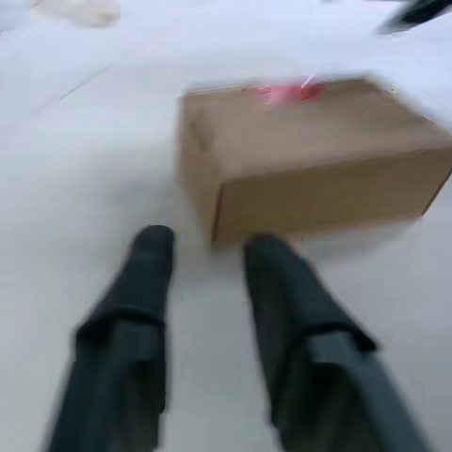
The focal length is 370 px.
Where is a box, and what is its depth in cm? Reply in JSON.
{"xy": [341, 159], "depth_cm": 19.8}
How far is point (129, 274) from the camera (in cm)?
7.5
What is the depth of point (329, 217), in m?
0.226
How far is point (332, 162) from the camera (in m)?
0.198
